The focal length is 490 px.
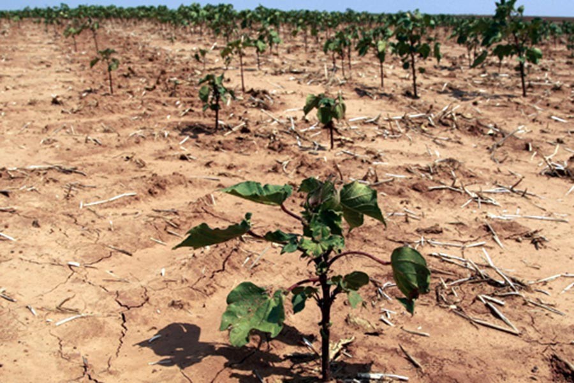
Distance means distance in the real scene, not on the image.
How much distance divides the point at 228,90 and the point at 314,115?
149cm

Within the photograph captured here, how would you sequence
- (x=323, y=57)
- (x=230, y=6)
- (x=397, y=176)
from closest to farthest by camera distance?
(x=397, y=176), (x=323, y=57), (x=230, y=6)

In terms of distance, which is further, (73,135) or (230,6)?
(230,6)

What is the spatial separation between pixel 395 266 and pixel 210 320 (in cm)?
162

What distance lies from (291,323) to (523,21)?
9.38 meters

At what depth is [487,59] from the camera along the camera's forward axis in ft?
48.9

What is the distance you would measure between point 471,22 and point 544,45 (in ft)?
21.0

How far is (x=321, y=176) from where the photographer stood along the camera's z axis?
576 cm

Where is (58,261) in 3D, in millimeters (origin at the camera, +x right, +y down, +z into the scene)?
(-1820, 558, 3936)

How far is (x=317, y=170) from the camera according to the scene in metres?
5.94

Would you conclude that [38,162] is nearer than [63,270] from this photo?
No

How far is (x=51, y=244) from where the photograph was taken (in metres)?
4.16

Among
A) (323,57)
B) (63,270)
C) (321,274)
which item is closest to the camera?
(321,274)

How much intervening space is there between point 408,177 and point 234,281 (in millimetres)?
2838

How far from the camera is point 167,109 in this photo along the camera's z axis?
8.19 metres

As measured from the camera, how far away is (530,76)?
11914mm

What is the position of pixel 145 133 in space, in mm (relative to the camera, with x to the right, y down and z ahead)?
(-2017, -824, 7039)

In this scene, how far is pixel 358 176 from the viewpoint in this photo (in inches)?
228

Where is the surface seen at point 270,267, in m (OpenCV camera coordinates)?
(-0.13, 0.61, 4.00)

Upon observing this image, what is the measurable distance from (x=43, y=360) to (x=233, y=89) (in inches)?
293

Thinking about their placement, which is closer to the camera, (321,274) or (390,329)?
(321,274)

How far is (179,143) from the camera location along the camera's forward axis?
6.80 m

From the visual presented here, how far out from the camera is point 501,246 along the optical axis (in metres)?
4.41
